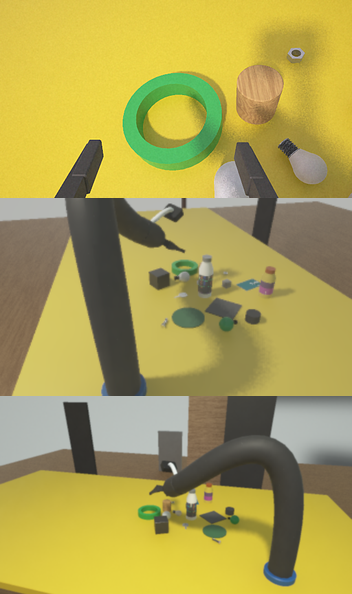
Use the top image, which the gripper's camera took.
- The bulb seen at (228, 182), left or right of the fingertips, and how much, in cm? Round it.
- right by 5cm
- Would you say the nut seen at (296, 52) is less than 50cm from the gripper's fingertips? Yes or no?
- yes
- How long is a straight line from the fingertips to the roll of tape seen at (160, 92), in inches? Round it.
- 6in
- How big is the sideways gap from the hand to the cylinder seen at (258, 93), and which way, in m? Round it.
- right by 0.08m
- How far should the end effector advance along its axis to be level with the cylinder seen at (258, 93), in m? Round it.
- 0.10m
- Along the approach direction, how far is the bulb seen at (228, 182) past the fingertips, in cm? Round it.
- 4cm
